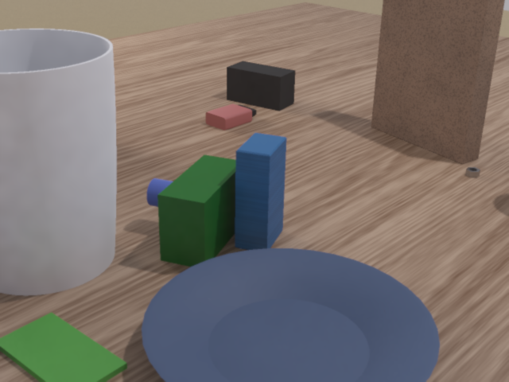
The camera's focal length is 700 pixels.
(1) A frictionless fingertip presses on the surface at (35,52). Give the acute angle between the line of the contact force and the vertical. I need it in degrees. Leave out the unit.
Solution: 89
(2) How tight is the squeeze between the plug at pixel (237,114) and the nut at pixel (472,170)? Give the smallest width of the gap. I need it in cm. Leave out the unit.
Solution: 20
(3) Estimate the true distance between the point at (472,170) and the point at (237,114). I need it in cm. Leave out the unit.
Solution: 21
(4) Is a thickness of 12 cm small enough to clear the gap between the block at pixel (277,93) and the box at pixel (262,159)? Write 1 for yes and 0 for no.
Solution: 1
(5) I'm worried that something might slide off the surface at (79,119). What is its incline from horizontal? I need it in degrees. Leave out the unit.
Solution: 88
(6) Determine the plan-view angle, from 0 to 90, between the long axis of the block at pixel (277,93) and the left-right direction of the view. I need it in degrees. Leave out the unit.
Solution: 32
